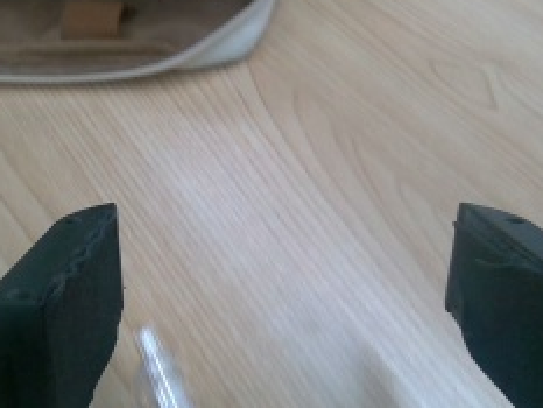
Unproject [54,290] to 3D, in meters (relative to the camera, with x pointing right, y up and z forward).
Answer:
(-0.030, -0.012, 0.068)

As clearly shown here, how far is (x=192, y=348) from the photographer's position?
0.154 m

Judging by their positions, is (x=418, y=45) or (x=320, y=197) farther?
(x=418, y=45)

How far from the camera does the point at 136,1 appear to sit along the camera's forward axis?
21.8 cm

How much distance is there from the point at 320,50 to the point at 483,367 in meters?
0.154

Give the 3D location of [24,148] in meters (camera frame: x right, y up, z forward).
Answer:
(-0.097, 0.022, 0.194)

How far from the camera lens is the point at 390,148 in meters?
0.188

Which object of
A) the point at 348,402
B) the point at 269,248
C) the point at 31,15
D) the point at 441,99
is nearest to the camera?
the point at 348,402

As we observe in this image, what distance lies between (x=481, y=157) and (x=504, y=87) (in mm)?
35

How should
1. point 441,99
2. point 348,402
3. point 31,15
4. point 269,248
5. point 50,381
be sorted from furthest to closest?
point 31,15 → point 441,99 → point 269,248 → point 348,402 → point 50,381

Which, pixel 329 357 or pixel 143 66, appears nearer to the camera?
pixel 329 357

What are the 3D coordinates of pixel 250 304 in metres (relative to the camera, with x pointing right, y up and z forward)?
(-0.007, -0.032, 0.161)

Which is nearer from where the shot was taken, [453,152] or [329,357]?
[329,357]

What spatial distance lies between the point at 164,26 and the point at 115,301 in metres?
0.152

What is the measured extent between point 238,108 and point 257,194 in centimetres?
4.0

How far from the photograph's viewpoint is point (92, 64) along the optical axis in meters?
0.205

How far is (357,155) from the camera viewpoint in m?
0.187

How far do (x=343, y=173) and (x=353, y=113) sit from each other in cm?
2.8

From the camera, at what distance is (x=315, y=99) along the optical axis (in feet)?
0.655

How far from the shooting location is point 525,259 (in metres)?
0.080

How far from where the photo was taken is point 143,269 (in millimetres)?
167

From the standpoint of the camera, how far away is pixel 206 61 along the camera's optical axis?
0.203m
